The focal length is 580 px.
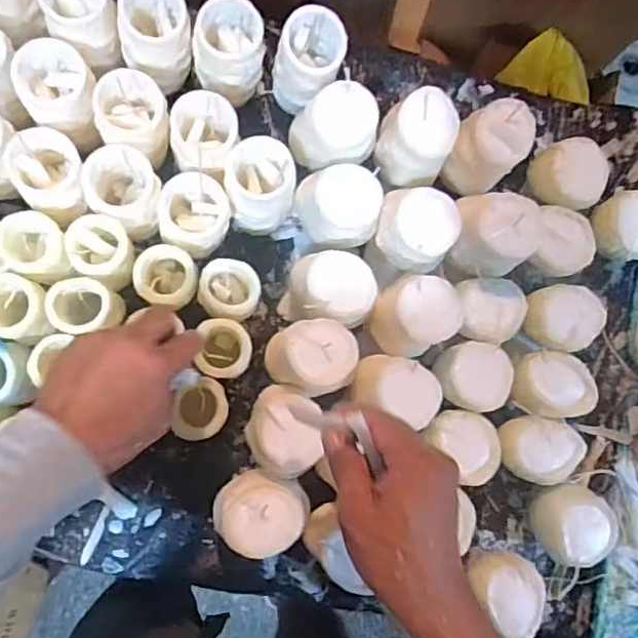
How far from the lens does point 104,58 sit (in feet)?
1.780

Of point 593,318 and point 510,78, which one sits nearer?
point 593,318

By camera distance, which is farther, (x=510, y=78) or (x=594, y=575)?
(x=510, y=78)

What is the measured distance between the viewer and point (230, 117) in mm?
511

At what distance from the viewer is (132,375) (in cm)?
36.5

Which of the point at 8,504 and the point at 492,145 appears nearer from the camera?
the point at 8,504

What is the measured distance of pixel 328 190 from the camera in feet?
1.708

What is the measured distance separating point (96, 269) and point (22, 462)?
0.655ft

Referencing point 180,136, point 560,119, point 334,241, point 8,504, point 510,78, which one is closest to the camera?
point 8,504

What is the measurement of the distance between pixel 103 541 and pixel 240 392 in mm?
194

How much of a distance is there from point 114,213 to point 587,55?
0.929m

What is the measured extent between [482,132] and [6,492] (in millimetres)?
475

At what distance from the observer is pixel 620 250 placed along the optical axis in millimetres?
601

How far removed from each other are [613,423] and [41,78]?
2.179ft

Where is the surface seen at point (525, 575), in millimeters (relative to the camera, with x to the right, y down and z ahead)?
(190, 237, 536)

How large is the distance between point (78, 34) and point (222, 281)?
0.257 m

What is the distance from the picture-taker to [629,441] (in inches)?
24.25

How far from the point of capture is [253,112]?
24.75 inches

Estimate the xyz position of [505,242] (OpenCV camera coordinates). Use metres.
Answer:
(0.172, -0.071, 0.543)

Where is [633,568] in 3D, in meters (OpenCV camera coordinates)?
(0.329, 0.262, 0.613)

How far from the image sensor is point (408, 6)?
46.18 inches

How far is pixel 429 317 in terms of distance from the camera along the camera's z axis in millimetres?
526

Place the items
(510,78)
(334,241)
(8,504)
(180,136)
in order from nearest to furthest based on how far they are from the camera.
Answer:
(8,504) < (180,136) < (334,241) < (510,78)
